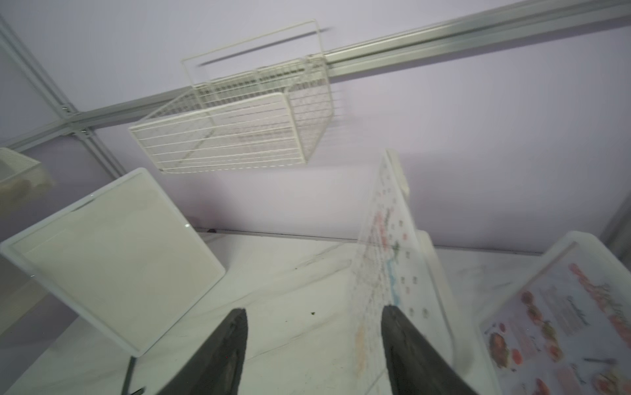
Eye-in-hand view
1. how far should the hand go to the side and up or down to be in front of the menu near (557, 335)
A rough figure will do.
Right 10 inches; down 6 inches.
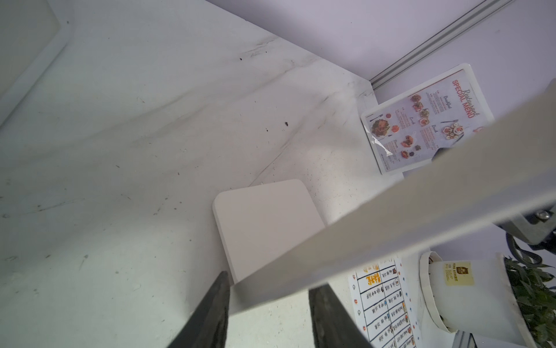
2. how far should the hand go to the side and up or down to be in front of the white dotted table sheet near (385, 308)
A rough figure will do.
Right 8 inches; down 11 inches.
